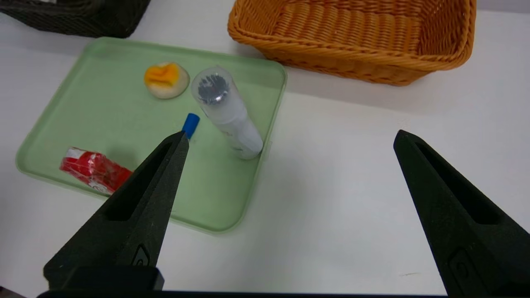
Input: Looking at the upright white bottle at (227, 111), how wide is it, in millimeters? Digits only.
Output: 38
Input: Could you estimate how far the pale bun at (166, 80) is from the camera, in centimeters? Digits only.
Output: 40.3
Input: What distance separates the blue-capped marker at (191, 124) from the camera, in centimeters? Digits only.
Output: 39.1
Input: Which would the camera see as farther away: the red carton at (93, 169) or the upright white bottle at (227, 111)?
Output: red carton
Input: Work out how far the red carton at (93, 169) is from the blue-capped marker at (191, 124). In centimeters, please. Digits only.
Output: 13.9
